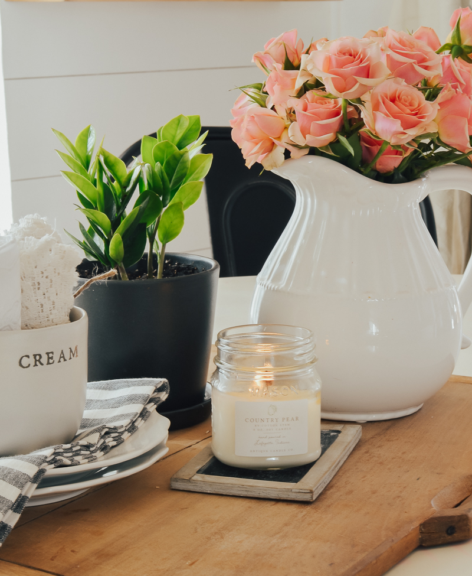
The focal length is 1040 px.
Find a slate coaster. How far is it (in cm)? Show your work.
Location: (271, 479)
Edge pixels: (170, 486), (351, 451)
Span in the image = sqrt((351 - 170)^2 + (486 - 451)^2) = 184 px
Physical span: about 12.5 cm
Depth = focal length * physical span / span in the image = 1040 * 12.5 / 184 = 70.7 cm
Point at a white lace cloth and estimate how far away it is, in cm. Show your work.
Location: (44, 273)
Edge pixels: (36, 214), (51, 325)
Span in the image = sqrt((51 - 36)^2 + (325 - 214)^2) = 112 px
Physical span: about 7.3 cm
Depth = focal length * physical span / span in the image = 1040 * 7.3 / 112 = 67.8 cm
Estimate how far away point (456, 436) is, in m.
0.794
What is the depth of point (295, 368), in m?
0.720
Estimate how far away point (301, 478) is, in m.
0.696
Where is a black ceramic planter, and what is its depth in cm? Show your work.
Location: (156, 334)
Edge pixels: (129, 280), (201, 421)
Span in the image = sqrt((201 - 129)^2 + (421 - 280)^2) = 158 px
Physical span: about 12.1 cm
Depth = focal length * physical span / span in the image = 1040 * 12.1 / 158 = 79.6 cm
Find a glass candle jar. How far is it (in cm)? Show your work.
Location: (265, 397)
Edge pixels: (264, 324), (266, 468)
Span in the image = sqrt((266 - 264)^2 + (468 - 324)^2) = 144 px
Physical span: about 9.9 cm
Depth = focal length * physical span / span in the image = 1040 * 9.9 / 144 = 71.5 cm
